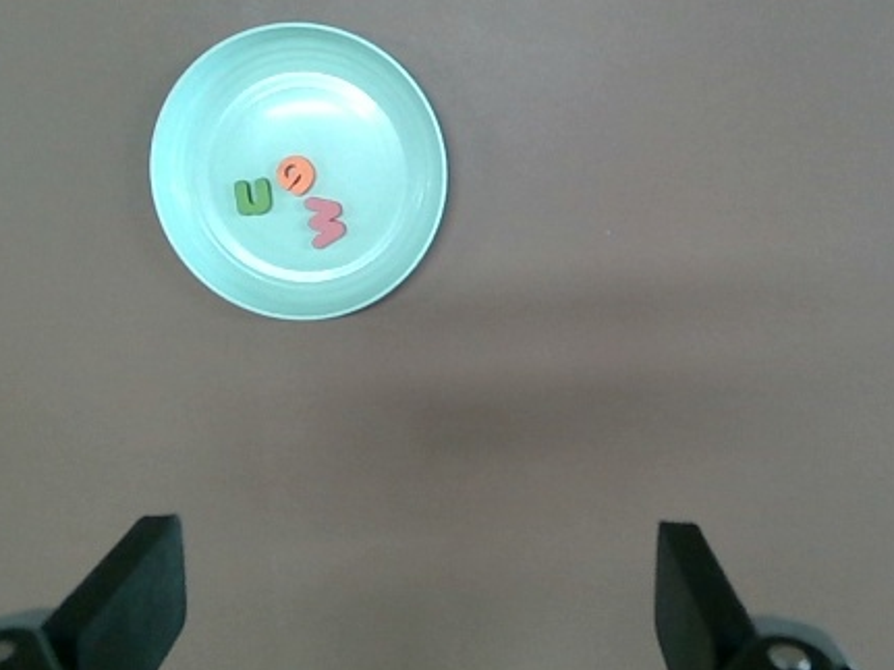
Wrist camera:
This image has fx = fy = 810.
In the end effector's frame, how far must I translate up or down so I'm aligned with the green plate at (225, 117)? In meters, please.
up 0.103 m

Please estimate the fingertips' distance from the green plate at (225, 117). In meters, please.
0.446 m

